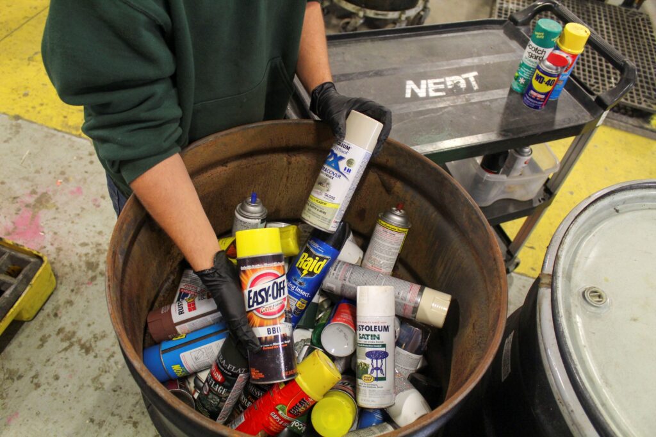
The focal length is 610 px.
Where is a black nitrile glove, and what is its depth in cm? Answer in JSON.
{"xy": [229, 299], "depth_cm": 91.8}
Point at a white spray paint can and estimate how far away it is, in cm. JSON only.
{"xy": [341, 172], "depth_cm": 98.8}
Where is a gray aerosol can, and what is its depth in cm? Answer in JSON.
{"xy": [375, 346], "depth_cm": 93.9}
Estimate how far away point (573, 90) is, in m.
1.300
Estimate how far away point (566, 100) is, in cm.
128.5
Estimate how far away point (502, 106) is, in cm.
125.3
